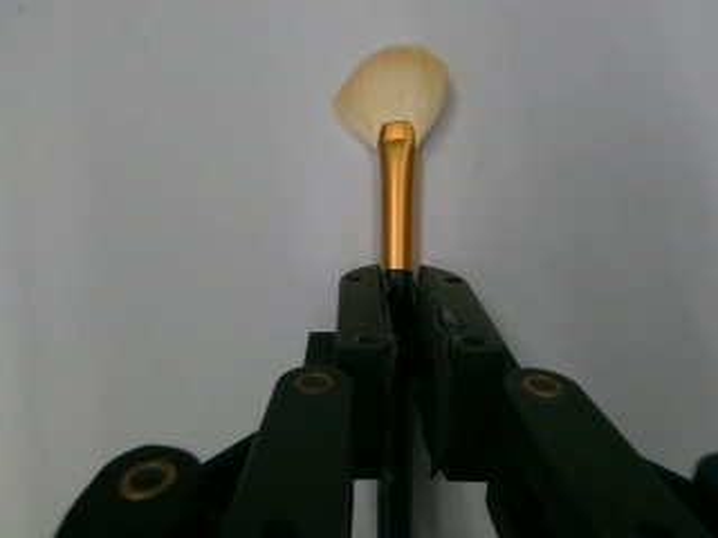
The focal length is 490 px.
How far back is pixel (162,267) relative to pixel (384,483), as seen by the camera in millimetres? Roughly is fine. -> ~27 mm
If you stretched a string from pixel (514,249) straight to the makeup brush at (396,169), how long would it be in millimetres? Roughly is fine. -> ~37 mm
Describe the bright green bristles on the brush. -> The bristles are not green; they are a pale cream colour and fan out at the top.
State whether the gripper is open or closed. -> The gripper is closed around the handle of the brush.
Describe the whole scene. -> A black gripper holds a brush by its dark handle, with the bristles pointing away from the camera. The brush has a gold-coloured metal collar and pale, fan-shaped bristles. Behind it is a plain, light grey surface.
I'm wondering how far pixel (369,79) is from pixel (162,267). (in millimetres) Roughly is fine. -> ~64 mm
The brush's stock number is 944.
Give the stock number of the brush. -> 944
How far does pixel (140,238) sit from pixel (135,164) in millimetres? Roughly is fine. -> ~19 mm
